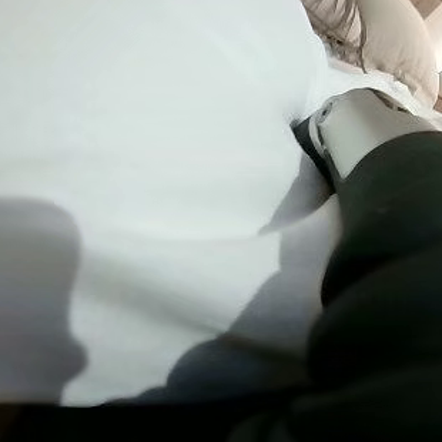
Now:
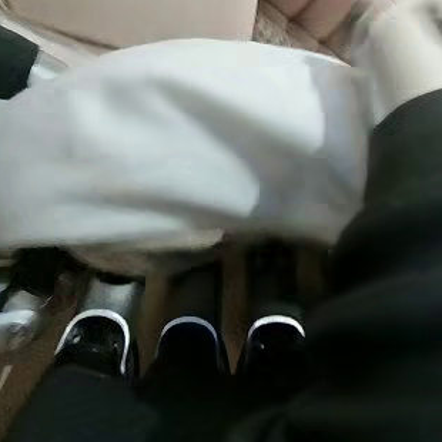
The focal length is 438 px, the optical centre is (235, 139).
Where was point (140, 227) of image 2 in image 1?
moved
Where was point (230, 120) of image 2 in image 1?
moved
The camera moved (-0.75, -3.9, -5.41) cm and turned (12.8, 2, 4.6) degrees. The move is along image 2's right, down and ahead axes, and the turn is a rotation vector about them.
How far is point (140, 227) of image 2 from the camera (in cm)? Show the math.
Match in image 1: it moved, so can't triangulate
Depth ≈ 8.0 cm
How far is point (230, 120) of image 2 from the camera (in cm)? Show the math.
Match in image 1: it moved, so can't triangulate
Depth ≈ 8.1 cm
